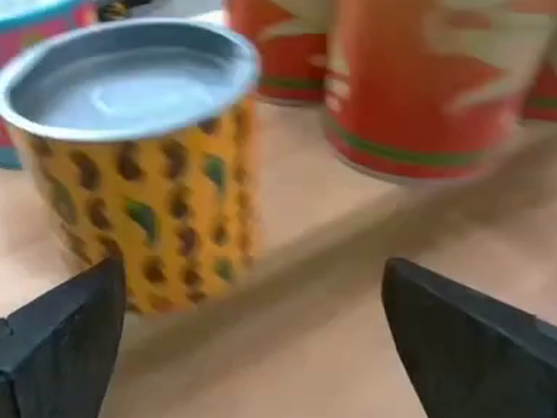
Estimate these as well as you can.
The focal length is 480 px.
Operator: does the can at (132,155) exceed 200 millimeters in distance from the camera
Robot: No
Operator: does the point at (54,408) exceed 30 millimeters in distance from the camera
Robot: Yes
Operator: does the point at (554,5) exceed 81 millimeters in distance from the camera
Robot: Yes
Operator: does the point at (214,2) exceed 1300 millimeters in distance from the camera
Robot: Yes
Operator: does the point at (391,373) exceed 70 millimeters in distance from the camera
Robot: Yes
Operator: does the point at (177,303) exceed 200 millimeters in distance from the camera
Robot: No
